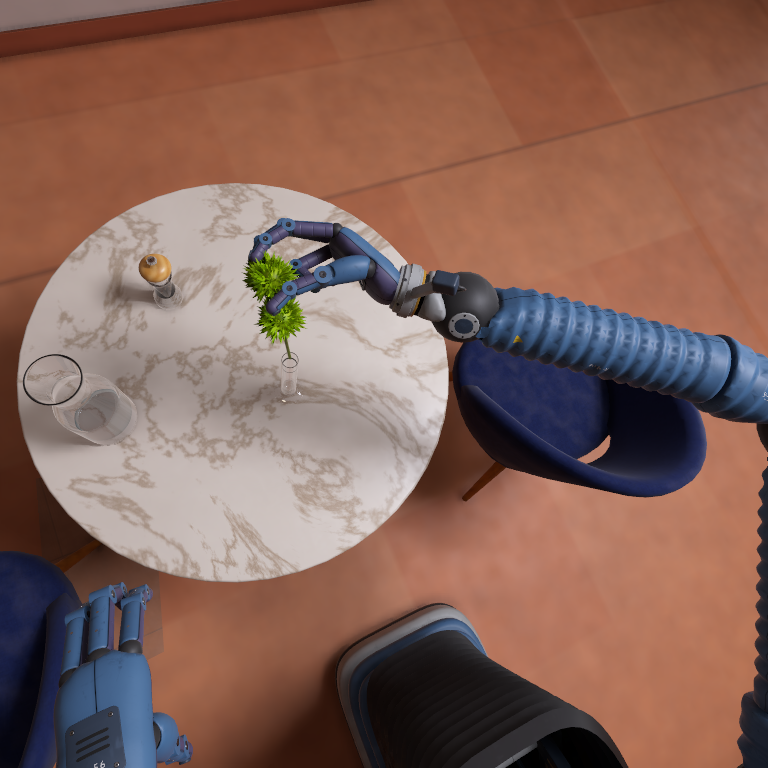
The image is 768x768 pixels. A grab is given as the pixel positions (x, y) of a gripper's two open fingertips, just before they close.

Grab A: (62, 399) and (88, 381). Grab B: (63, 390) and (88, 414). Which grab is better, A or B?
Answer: B

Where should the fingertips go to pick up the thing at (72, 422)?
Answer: [[53, 419], [91, 372]]

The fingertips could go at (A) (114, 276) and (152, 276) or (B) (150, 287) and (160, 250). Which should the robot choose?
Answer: B

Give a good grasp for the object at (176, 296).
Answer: [[134, 276], [176, 262]]

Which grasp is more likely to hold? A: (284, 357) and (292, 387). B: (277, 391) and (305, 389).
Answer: A

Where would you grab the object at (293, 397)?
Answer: [[276, 366], [302, 368]]

